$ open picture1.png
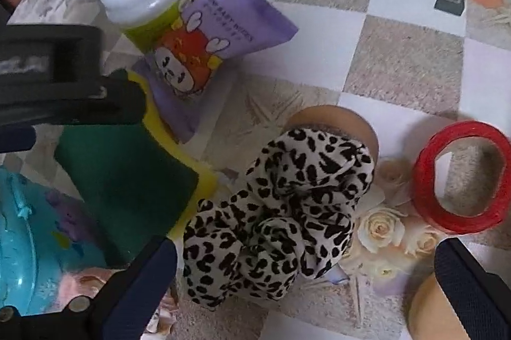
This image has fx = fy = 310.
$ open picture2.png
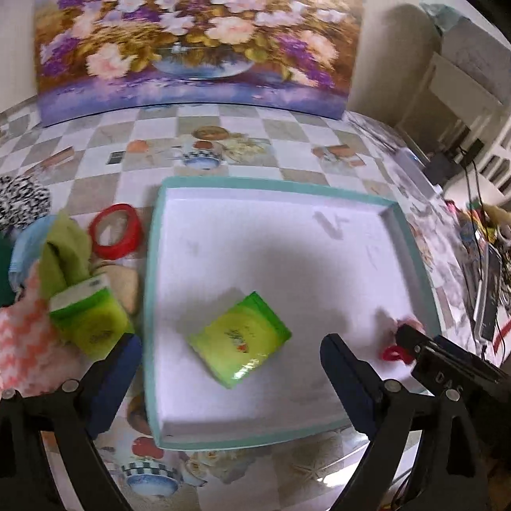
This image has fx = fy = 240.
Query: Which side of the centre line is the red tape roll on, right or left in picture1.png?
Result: right
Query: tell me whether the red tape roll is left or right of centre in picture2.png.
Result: left
